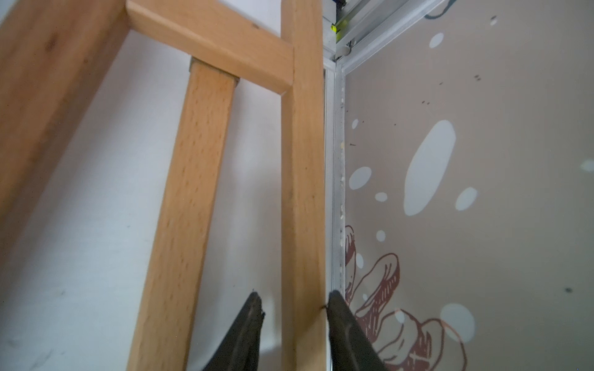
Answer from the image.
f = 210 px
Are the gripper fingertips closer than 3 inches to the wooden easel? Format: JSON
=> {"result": false}
